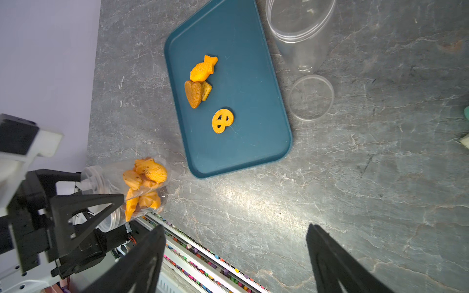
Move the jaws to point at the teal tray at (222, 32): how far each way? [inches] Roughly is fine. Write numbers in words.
Left by one inch, up by five inches.
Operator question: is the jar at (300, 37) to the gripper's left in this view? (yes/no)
No.
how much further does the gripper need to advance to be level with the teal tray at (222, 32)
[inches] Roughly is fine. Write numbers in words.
Twelve inches.
